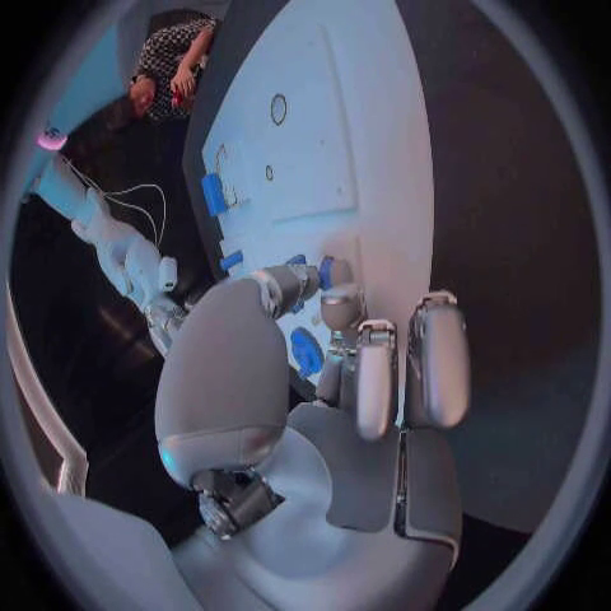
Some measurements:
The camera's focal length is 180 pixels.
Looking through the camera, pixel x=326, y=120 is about 3.6 in away.
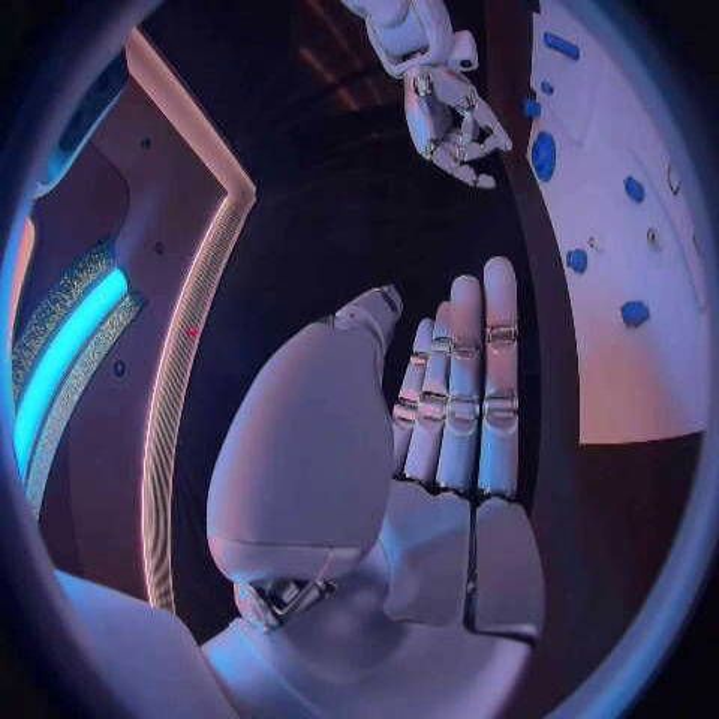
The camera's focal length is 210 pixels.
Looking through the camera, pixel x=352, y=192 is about 37.3 in away.
